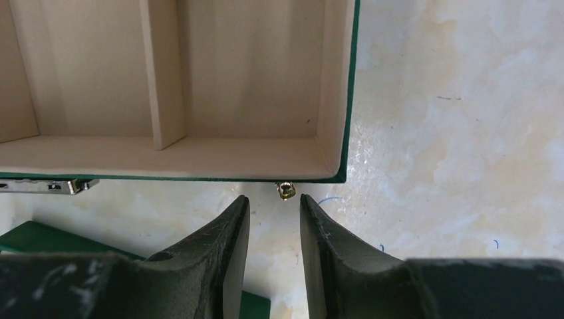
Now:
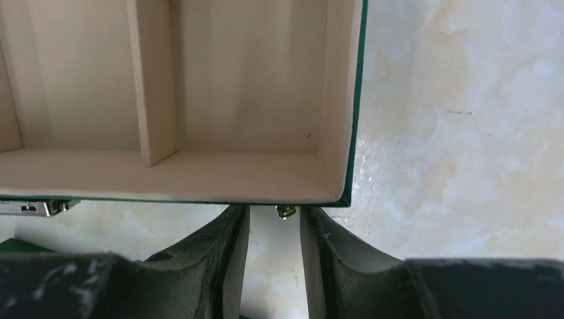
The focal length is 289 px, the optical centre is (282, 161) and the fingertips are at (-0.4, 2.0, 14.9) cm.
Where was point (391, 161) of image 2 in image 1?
[385, 145]
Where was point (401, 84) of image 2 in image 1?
[394, 71]
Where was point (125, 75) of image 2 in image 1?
[135, 65]
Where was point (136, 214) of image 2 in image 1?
[145, 197]
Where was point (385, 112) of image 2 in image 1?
[379, 98]
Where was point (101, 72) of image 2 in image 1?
[112, 63]
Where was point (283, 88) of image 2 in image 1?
[283, 76]
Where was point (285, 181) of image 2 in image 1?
[287, 161]
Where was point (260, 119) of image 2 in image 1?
[262, 106]
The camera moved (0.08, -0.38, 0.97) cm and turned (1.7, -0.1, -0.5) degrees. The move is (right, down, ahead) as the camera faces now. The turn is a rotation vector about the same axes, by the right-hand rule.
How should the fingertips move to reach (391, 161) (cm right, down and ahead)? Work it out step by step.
In image 1: (385, 145)
Lens distortion: small
With the camera's turn undone = (385, 145) rotated by (-1.7, 0.1, 0.5) degrees = (386, 154)
Parallax in y = 154 - 161 = -7 px, too small to triangulate
Estimated depth: about 14.6 cm
Right of the camera = (x - centre x) * depth / focal length = (391 - 282) * 14.6 / 289 = 5.5 cm
Down from the camera = (y - centre y) * depth / focal length = (161 - 161) * 14.6 / 289 = 0.0 cm
Offset = (right, down, depth) - fingertips = (5.5, 0.0, 14.6) - (-0.4, 2.0, 14.9) = (5.9, -2.0, -0.3) cm
Between the fingers? no
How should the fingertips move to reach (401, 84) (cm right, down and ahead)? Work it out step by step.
In image 1: (394, 71)
Lens distortion: small
With the camera's turn undone = (394, 71) rotated by (-1.7, 0.1, 0.5) degrees = (394, 81)
Parallax in x = 394 - 401 = -7 px, too small to triangulate
Estimated depth: about 13.6 cm
Right of the camera = (x - centre x) * depth / focal length = (401 - 282) * 13.6 / 289 = 5.6 cm
Down from the camera = (y - centre y) * depth / focal length = (84 - 161) * 13.6 / 289 = -3.6 cm
Offset = (right, down, depth) - fingertips = (5.6, -3.6, 13.6) - (-0.4, 2.0, 14.9) = (6.0, -5.6, -1.3) cm
Between the fingers? no
